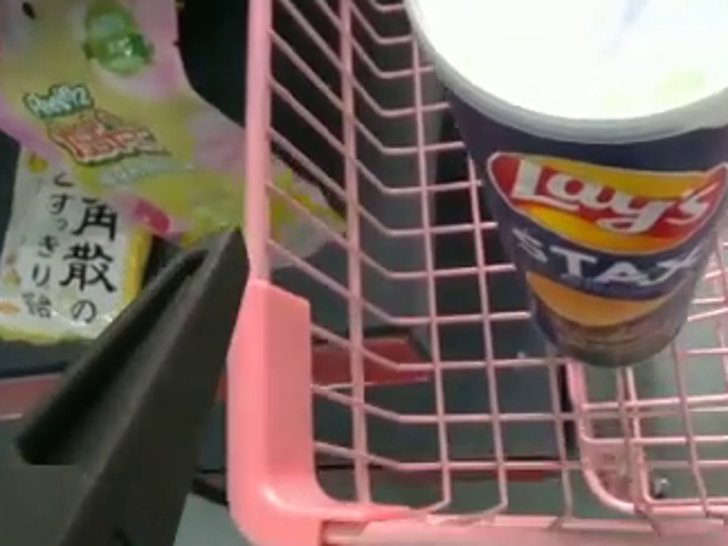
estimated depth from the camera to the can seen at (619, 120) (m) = 0.11
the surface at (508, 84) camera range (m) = 0.11
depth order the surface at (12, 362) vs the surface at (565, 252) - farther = surface at (12, 362)
